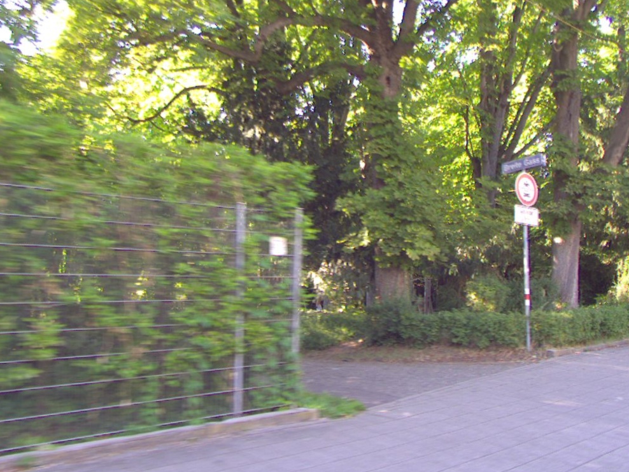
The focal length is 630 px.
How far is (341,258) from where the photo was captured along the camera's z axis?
16.3m

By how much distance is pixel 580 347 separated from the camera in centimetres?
1193

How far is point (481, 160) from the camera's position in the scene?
84.7ft

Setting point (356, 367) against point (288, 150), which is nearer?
point (356, 367)

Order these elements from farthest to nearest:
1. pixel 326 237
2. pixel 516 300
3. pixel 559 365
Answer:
pixel 326 237
pixel 516 300
pixel 559 365

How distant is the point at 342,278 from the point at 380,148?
3.12 meters

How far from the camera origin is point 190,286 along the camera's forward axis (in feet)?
17.6

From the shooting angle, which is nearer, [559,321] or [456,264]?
[559,321]

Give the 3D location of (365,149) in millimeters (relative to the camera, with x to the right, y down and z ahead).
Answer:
(1138, -1903, 14816)

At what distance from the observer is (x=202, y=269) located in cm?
589

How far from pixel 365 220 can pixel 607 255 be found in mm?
15264

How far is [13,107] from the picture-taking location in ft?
14.8

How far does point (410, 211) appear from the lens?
1436 cm

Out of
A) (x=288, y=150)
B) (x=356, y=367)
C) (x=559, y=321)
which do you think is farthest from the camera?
(x=288, y=150)

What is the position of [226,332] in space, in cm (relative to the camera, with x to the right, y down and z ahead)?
(-79, 83, 556)

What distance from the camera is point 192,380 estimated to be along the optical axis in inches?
284

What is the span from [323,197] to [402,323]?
626cm

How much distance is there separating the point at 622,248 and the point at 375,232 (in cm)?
1104

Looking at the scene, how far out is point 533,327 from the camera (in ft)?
38.1

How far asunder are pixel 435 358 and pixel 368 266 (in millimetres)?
6675

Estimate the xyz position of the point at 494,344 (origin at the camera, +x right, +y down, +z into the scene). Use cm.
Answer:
(330, 193, 1178)

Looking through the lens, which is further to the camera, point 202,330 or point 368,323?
point 368,323

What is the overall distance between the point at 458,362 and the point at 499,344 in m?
1.41
